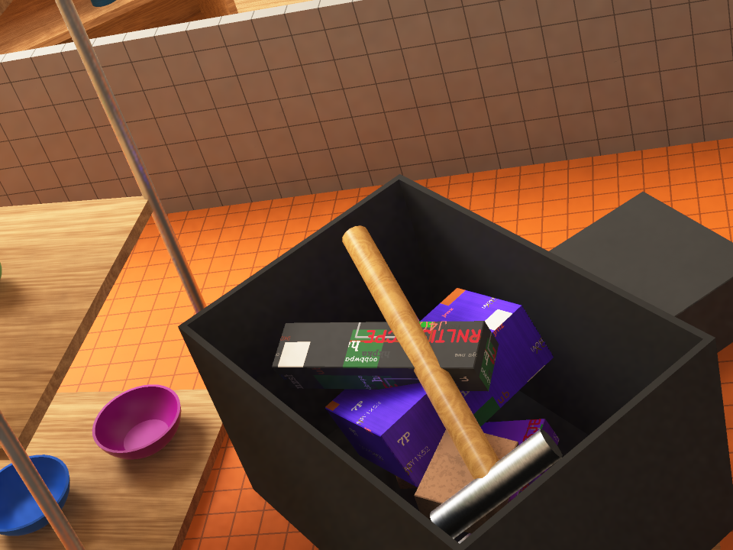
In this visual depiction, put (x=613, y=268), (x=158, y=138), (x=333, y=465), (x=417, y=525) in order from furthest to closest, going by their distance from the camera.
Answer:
(x=158, y=138)
(x=613, y=268)
(x=333, y=465)
(x=417, y=525)

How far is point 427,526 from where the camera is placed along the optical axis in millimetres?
902

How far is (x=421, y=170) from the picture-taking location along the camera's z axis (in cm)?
160.2

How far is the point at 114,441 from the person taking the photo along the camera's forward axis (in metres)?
1.350

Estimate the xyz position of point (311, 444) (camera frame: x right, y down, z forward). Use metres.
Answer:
(-0.043, 0.132, 1.016)

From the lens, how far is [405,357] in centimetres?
108.5

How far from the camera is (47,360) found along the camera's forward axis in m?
1.068

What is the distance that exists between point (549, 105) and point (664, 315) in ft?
1.854

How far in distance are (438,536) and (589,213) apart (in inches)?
26.21

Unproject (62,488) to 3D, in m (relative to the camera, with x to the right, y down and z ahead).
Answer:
(-0.306, 0.215, 1.313)

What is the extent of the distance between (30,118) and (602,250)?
0.750m

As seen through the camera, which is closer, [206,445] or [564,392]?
[564,392]

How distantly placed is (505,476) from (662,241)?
39.7cm

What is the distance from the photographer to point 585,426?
1.215 meters

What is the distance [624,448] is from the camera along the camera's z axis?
3.122 ft

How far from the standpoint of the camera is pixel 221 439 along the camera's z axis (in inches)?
52.80

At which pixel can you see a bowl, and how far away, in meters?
[21, 503], 1.323 meters

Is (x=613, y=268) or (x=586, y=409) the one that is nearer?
(x=586, y=409)
